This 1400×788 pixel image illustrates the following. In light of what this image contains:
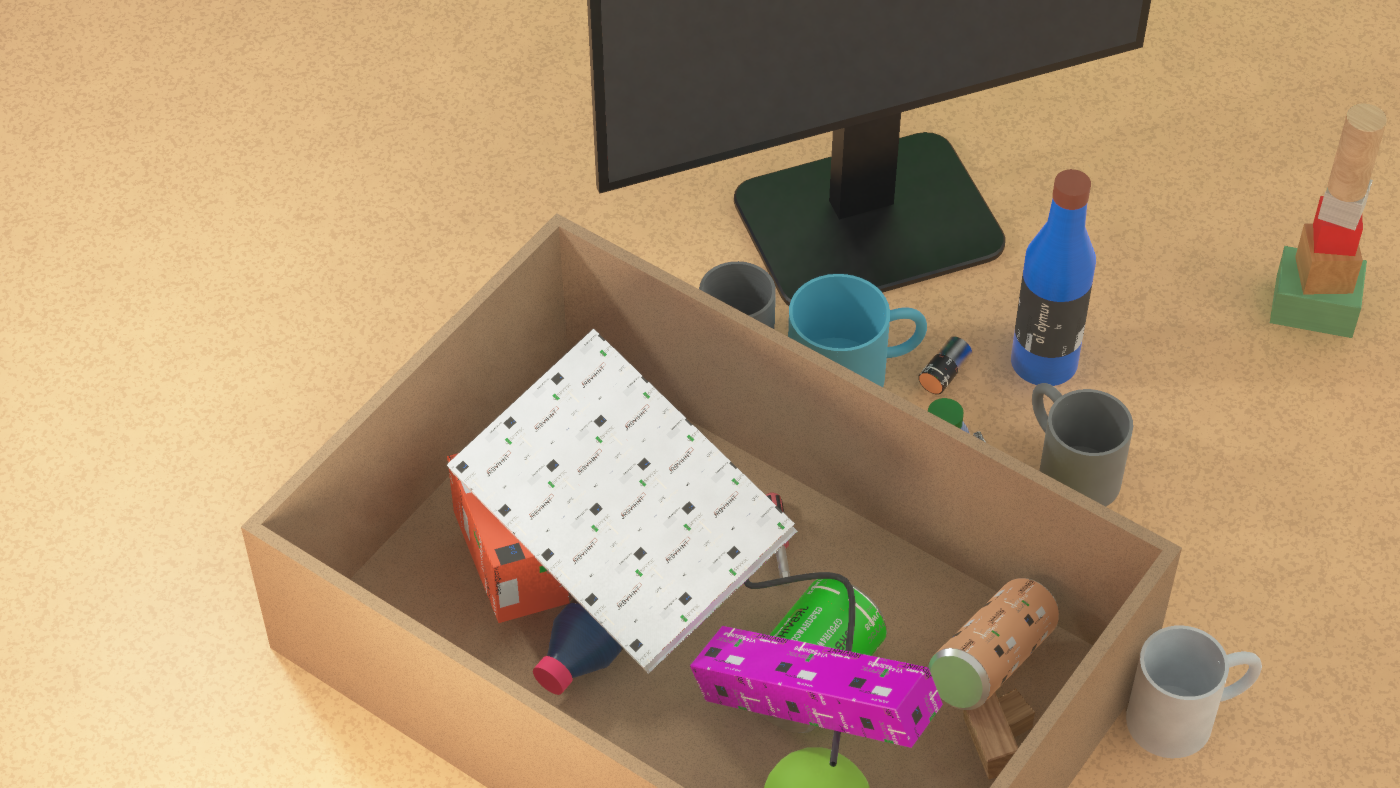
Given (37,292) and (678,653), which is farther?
(37,292)

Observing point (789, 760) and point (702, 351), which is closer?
point (789, 760)

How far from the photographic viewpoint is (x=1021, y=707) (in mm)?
2051

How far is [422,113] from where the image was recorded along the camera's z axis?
2505 mm

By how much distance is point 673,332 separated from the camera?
218.6 centimetres

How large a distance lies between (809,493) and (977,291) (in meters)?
0.28

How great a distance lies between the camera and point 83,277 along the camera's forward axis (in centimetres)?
237.5

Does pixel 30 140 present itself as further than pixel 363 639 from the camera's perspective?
Yes

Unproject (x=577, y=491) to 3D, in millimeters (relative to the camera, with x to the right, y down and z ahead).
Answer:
(-96, 77, 2035)

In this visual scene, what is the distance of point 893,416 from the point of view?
2072mm

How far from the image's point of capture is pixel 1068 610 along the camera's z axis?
2106 millimetres

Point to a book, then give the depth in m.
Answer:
(622, 500), 2.027 m

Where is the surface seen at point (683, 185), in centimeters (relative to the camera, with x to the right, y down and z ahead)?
(-1.6, -19.7, 244.4)

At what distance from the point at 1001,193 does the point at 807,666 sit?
26.30 inches

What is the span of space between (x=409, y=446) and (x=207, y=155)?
19.10 inches

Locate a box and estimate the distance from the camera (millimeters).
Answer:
(817, 685), 1914 millimeters

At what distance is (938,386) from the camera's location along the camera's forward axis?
7.458 feet

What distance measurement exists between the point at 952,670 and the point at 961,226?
1.805 feet

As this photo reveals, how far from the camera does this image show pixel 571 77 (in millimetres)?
2535
